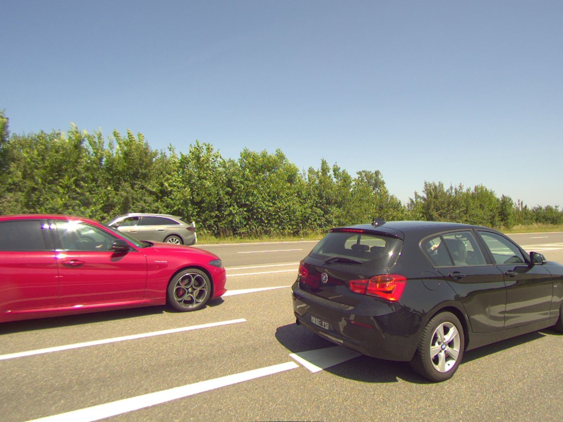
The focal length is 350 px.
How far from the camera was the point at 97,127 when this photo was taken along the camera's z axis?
19720 mm

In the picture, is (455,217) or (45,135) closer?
(45,135)

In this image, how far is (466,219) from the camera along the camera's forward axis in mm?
33332

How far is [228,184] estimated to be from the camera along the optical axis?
892 inches

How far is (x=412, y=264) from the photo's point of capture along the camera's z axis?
3.68 m

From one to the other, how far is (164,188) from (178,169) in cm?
239

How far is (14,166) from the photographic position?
17919 millimetres

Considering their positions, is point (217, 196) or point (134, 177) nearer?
point (134, 177)

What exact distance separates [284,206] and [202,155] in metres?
6.08

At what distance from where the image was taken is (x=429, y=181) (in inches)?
1284

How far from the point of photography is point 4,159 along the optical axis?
17.2 meters

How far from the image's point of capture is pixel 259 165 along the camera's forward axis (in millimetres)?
24132

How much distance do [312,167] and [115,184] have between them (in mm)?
15054

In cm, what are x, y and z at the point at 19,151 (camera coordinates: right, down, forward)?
(-1247, -274, 1683)

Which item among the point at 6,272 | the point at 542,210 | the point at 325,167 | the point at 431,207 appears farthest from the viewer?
the point at 542,210

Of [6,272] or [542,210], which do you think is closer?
[6,272]

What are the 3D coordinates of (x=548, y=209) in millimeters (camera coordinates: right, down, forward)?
(34764, -245, 44142)

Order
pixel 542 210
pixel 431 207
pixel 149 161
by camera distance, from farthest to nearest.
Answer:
pixel 542 210 → pixel 431 207 → pixel 149 161

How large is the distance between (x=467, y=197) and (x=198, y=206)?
26.5 meters

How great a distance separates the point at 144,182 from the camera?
19.8m

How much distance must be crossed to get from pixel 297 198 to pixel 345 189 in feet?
14.4

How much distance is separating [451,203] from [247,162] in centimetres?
2149

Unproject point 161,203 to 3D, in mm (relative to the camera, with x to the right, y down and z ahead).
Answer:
(-6872, -405, 20072)
